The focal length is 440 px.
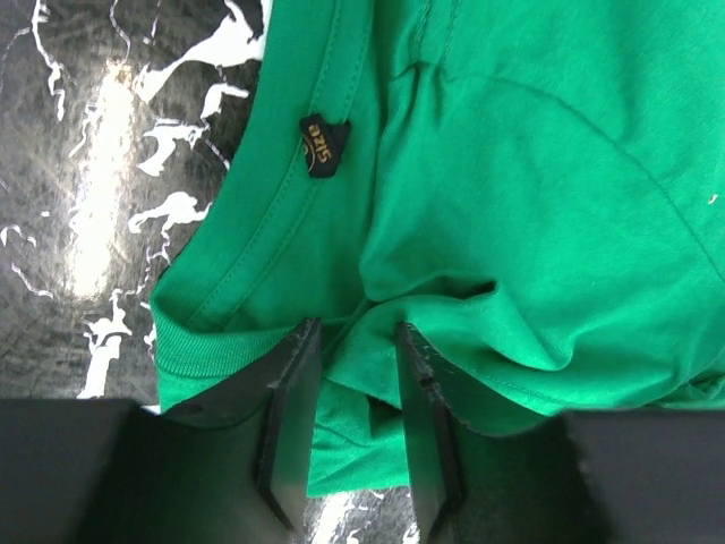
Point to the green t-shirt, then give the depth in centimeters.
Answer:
(544,170), 14.6 centimeters

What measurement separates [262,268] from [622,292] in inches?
5.52

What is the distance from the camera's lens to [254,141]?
0.411ft

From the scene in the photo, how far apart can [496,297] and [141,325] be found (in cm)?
11.9

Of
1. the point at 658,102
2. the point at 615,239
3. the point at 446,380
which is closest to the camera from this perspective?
the point at 446,380

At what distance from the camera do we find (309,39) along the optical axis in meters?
0.117

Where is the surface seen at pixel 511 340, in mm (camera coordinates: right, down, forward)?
(54, 23, 161)

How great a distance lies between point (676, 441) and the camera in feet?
0.109

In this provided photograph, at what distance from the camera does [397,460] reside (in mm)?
178

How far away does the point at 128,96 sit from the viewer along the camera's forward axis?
11.5cm

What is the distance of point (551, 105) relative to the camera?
0.136 meters

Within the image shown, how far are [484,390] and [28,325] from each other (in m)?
0.133

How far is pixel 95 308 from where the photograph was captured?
0.445 feet

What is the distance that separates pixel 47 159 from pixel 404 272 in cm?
10.7

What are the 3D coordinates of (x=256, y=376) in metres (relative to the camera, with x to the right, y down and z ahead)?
(-0.023, 0.021, 0.093)

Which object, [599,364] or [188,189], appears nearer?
[188,189]

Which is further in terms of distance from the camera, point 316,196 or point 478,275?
point 478,275

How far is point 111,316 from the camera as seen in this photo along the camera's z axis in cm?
13.8
